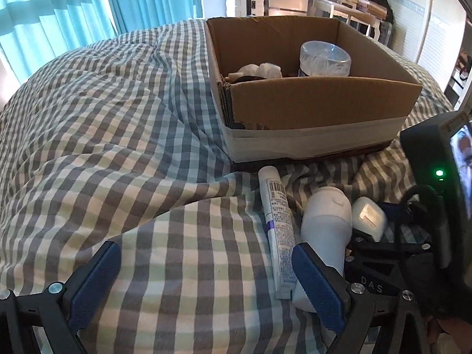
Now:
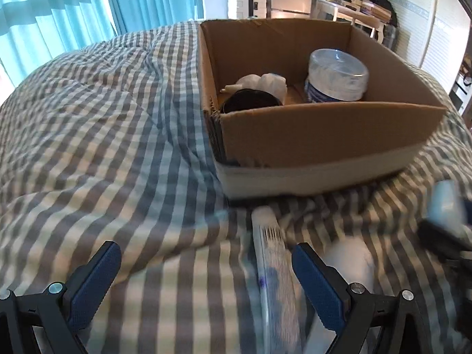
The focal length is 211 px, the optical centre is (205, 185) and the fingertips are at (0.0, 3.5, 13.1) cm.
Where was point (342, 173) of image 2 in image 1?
[330, 139]
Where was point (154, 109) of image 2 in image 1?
[165, 96]
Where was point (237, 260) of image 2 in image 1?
[244, 211]
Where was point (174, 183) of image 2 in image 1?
[187, 151]
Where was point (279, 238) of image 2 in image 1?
[283, 191]
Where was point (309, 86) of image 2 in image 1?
[301, 73]
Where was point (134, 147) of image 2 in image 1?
[150, 125]
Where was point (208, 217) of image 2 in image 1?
[218, 178]
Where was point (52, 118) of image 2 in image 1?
[74, 100]
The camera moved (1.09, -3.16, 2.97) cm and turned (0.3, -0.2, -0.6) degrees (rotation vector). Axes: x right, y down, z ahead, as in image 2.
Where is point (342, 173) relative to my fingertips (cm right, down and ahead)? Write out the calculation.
Match in image 1: (330, 139)
Lens distortion: too large to triangulate
Depth ~ 13.9 cm
Right of the camera ~ 10.7 cm
Down from the camera ~ -0.9 cm
Offset = (right, down, depth) - fingertips = (10.7, -0.9, 13.9) - (0.0, 3.5, 13.1) = (10.7, -4.4, 0.8) cm
Between the fingers? no
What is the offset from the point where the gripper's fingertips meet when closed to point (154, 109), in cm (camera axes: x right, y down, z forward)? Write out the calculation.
Match in image 1: (165, 96)
Lens distortion: small
Corrected for the turn = (165, 96) rotated by (-0.3, 0.2, 0.6) degrees = (167, 97)
Shift in x = 167 - 154 = 13 px
Pixels from centre = 167 - 205 = -38 px
Depth = (focal length * move right - pixels from centre * move ahead) / shift = (211 * 1.09 - (-38) * 2.97) / 13 = (229.99 - (-112.86)) / 13 = 342.85 / 13 = 26.4 cm
Right of the camera ~ -6.9 cm
Down from the camera ~ -10.2 cm
Offset = (right, down, depth) - fingertips = (-6.9, -10.2, 26.4) - (0.0, 3.5, 13.1) = (-6.9, -13.7, 13.3) cm
Between the fingers? no
